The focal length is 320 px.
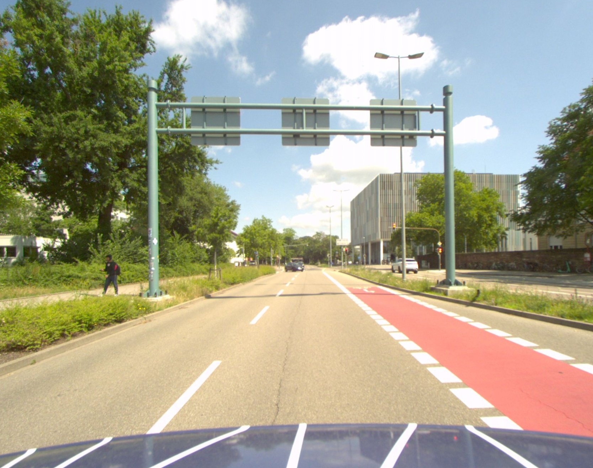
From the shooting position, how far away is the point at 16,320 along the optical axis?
6469 millimetres

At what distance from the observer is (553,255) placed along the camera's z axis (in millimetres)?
31194

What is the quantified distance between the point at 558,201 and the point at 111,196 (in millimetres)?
32707

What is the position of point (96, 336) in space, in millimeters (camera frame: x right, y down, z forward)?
(-4455, 2292, 7136)

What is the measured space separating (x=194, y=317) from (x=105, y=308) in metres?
2.64

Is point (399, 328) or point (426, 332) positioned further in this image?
point (399, 328)

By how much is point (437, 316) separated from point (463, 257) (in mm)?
42025

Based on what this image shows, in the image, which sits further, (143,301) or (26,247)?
(26,247)

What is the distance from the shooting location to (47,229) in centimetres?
4949

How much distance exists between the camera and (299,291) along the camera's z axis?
54.7 feet

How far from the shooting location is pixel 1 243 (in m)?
30.4

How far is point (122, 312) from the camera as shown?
8.05 metres

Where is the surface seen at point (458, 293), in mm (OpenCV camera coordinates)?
(5569, 2060, 10907)

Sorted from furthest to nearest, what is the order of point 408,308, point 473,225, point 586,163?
point 473,225, point 586,163, point 408,308

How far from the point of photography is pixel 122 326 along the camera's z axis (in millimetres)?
8110

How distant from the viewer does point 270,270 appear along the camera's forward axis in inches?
1430

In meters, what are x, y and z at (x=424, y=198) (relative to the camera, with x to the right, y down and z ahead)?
(22.08, -5.93, 56.42)

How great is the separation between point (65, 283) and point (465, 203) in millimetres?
48109

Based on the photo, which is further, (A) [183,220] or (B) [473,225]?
(B) [473,225]

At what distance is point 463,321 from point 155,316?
27.8 ft

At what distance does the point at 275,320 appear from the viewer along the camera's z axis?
8882 millimetres

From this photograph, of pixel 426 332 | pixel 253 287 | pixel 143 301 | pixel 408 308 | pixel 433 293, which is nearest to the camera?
pixel 426 332

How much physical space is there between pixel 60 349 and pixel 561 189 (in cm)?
3281
